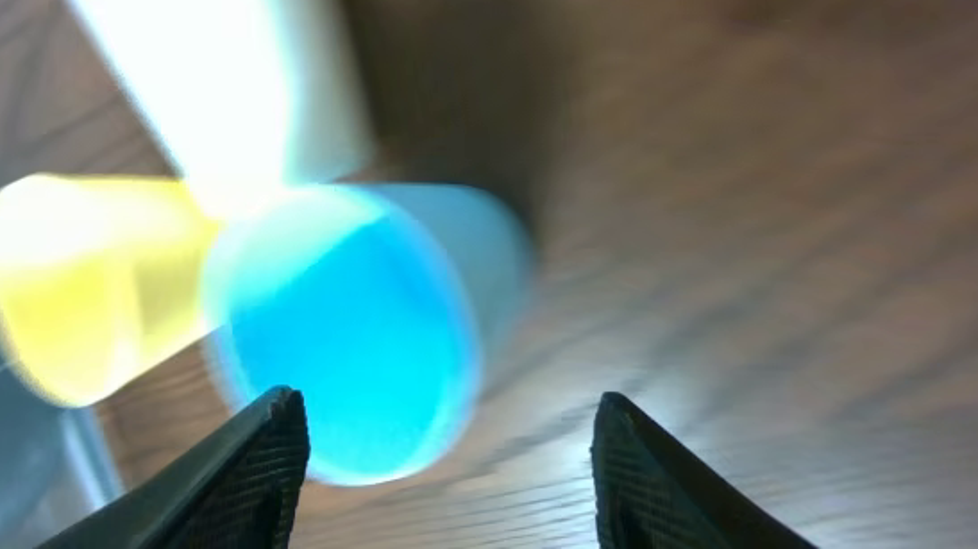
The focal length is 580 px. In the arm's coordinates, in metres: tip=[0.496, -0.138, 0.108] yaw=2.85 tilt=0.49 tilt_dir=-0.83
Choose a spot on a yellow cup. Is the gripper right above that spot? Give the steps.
Yellow cup: at (79, 292)
Going straight down, the gripper lands at: (582, 272)
Gap right in the picture ≈ -0.160 m
Gap up in the picture ≈ -0.009 m
Picture right, in the arm's axes = (cos(yaw), sin(yaw)) = (cos(2.85), sin(2.85)) = (-0.958, 0.287)
Picture up, in the arm's axes = (-sin(yaw), cos(yaw)) = (-0.287, -0.958)
Move = gap right × picture right + gap up × picture up = -0.160 × (-0.958, 0.287) + (-0.009) × (-0.287, -0.958) = (0.156, -0.037) m
Goal = tip + move = (0.496, -0.138) + (0.156, -0.037) = (0.652, -0.175) m
Length of the move = √(0.156² + (-0.037)²) = 0.160 m
Lined up (within 0.02 m)? 0.160 ≥ 0.02, so no
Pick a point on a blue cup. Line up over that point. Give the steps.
Blue cup: at (351, 344)
Going straight down, the gripper lands at: (582, 272)
Gap right in the picture ≈ -0.063 m
Gap up in the picture ≈ -0.020 m
Picture right, in the arm's axes = (cos(yaw), sin(yaw)) = (cos(2.85), sin(2.85)) = (-0.958, 0.287)
Picture up, in the arm's axes = (-sin(yaw), cos(yaw)) = (-0.287, -0.958)
Move = gap right × picture right + gap up × picture up = -0.063 × (-0.958, 0.287) + (-0.020) × (-0.287, -0.958) = (0.066, 0.001) m
Goal = tip + move = (0.496, -0.138) + (0.066, 0.001) = (0.562, -0.137) m
Length of the move = √(0.066² + 0.001²) = 0.066 m
Lined up before moving (within 0.02 m)? 0.066 ≥ 0.02, so no
